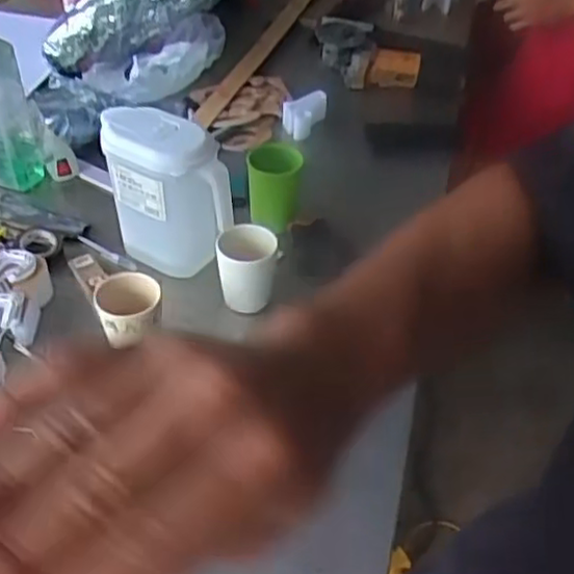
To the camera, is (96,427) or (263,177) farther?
(263,177)

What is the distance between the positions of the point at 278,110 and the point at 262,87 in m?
0.076

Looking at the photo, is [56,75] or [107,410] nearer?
[107,410]

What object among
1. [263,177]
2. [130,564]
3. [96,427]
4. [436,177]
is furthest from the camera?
[436,177]

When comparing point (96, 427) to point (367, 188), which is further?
point (367, 188)

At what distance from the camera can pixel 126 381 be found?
0.661 feet

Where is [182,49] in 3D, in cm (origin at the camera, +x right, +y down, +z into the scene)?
(-18.7, -42.1, 130.3)

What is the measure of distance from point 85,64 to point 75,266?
68.8 cm

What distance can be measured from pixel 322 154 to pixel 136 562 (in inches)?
42.18

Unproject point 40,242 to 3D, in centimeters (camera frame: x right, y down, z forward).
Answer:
(-34.7, -6.2, 99.7)

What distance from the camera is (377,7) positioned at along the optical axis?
1485 mm

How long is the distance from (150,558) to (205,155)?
0.709 metres

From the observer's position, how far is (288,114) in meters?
1.233

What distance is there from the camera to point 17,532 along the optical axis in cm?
16.4

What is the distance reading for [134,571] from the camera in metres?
0.167

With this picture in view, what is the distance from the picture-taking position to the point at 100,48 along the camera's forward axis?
145.3cm

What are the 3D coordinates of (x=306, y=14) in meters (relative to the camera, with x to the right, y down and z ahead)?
(0.040, -0.579, 1.574)

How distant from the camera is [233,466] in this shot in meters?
0.188

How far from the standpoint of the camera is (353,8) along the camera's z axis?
1.506 m

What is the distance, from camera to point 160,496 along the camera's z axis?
179 millimetres

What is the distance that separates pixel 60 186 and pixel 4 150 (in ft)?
0.322

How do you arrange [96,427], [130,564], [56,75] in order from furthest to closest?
1. [56,75]
2. [96,427]
3. [130,564]

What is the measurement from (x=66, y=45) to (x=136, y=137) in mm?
725
